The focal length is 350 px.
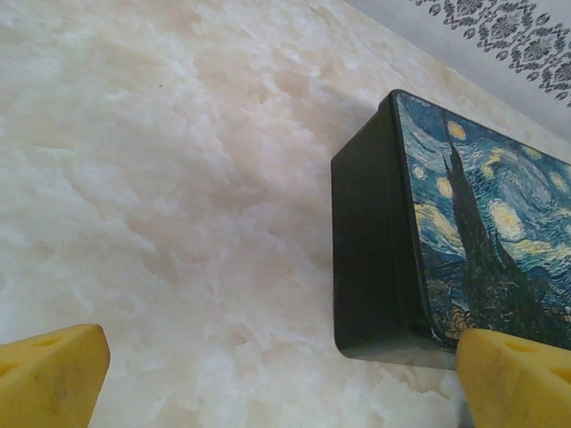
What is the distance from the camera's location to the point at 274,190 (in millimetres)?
276

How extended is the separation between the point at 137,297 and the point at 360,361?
15.4cm

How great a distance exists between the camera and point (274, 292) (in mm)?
239

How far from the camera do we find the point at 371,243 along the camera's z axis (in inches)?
8.88

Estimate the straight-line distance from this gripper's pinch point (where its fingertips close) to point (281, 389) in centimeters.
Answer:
13.9

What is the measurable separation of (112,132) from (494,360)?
24.8 centimetres

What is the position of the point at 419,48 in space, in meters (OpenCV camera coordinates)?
(0.196, -0.236, 0.488)

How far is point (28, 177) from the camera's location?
0.21 m

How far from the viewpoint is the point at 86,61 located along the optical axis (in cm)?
25.7

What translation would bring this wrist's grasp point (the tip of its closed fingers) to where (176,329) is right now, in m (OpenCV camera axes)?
(-0.061, 0.031, 0.110)

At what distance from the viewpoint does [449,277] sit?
19.0 centimetres

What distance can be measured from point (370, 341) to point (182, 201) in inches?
5.93

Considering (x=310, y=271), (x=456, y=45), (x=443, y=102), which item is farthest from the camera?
(x=456, y=45)

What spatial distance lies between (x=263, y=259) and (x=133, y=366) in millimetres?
103

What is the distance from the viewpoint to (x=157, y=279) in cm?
21.2

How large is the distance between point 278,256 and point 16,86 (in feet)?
0.68

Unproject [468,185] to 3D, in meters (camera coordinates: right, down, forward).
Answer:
(0.128, -0.022, 0.236)

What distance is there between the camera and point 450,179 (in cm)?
23.0

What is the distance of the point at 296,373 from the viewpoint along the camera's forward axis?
8.72 inches

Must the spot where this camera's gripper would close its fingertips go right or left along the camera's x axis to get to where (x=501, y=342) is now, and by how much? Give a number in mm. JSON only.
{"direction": "right", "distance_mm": 51}

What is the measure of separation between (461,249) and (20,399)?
0.689 ft

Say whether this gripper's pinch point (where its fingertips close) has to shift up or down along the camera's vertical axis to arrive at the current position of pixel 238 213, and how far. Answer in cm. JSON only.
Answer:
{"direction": "up", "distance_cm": 3.7}

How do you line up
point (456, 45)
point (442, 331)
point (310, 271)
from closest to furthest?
point (442, 331) < point (310, 271) < point (456, 45)

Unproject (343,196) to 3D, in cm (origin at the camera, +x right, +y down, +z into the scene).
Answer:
(5.0, -1.6, 27.6)

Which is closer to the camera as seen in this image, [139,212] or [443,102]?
[139,212]

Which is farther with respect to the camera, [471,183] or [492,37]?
[492,37]

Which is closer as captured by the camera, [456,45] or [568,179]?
[568,179]
